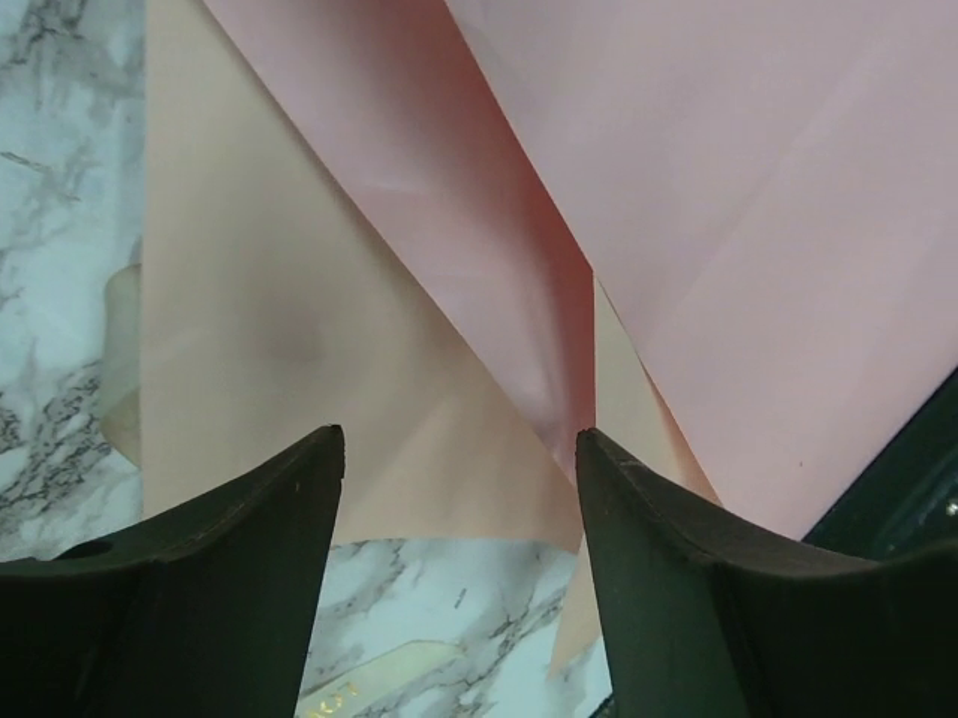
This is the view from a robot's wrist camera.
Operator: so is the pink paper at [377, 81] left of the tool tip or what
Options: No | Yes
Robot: Yes
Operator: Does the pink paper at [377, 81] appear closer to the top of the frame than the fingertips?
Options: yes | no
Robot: yes
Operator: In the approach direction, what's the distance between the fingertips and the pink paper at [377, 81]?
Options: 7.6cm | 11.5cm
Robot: 7.6cm
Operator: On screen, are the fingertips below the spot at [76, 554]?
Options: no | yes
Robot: no
